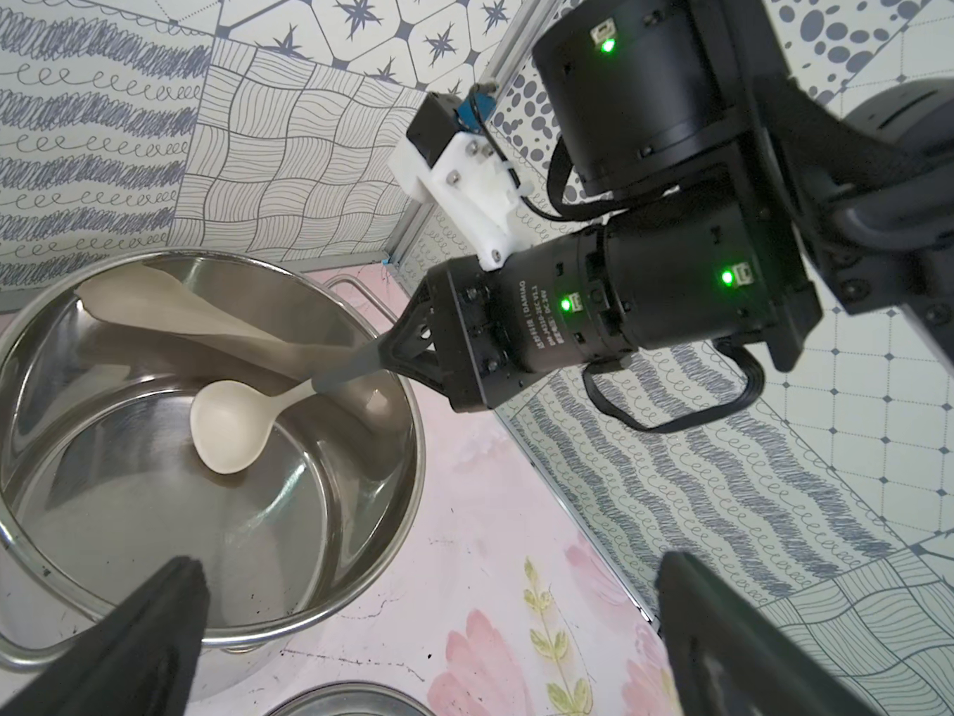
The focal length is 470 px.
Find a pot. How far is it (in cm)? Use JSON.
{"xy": [99, 495], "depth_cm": 37.4}
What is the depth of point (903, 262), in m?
0.134
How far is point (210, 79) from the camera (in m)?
0.439
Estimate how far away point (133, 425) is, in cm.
41.7
